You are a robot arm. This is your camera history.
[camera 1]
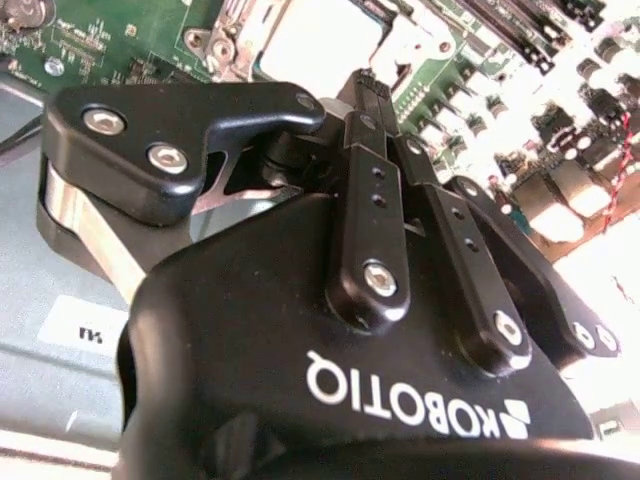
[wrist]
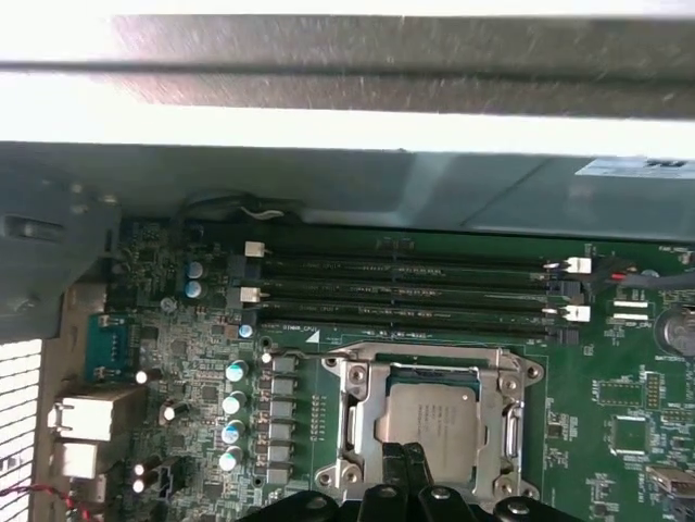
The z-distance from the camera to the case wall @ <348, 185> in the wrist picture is 0.153 m.
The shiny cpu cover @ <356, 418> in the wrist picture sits 0.197 m from the camera.
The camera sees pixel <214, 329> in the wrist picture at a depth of 0.209 m.
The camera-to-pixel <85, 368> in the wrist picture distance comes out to 0.200 m.
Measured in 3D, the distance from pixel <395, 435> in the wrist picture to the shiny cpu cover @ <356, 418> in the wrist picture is 0.019 m.
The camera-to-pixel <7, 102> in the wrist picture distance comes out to 0.061 m.
